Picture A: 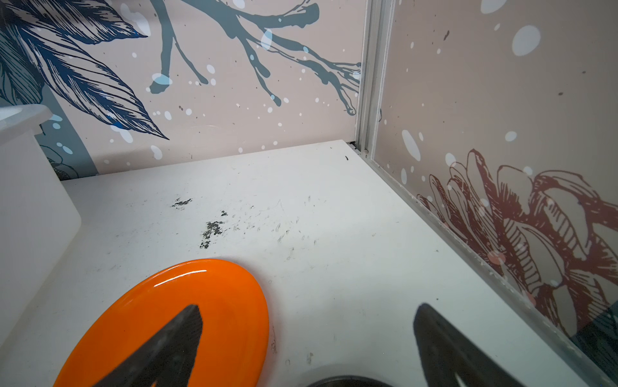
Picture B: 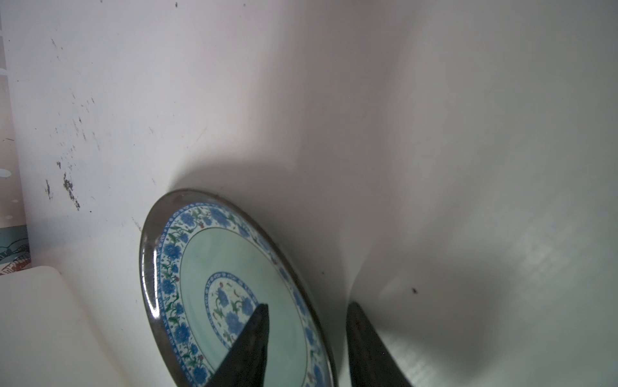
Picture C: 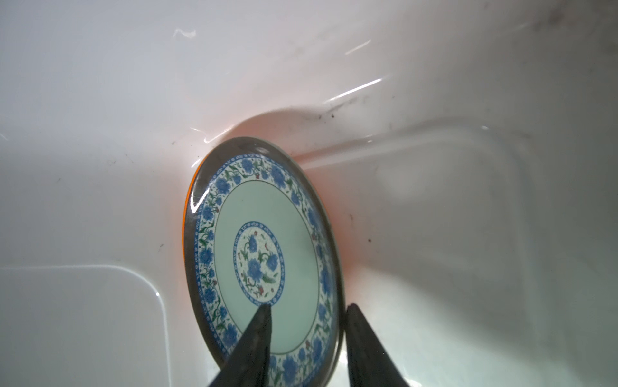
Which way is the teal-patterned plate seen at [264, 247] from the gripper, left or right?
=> left
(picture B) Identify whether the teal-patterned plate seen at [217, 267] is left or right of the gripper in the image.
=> left
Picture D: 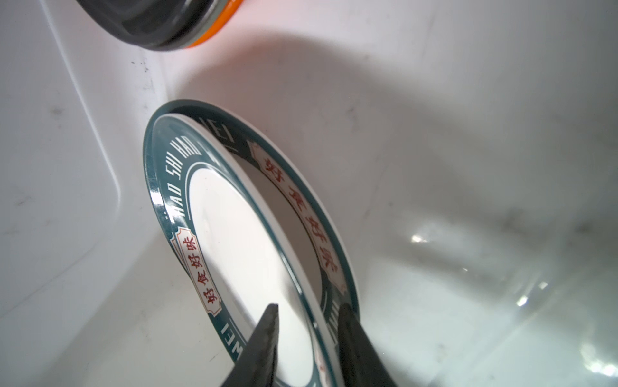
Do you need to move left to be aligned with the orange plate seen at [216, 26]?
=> yes
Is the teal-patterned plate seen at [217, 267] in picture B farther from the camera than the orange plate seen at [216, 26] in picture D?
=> yes
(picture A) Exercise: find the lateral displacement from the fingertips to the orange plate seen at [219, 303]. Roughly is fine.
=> 8cm to the left
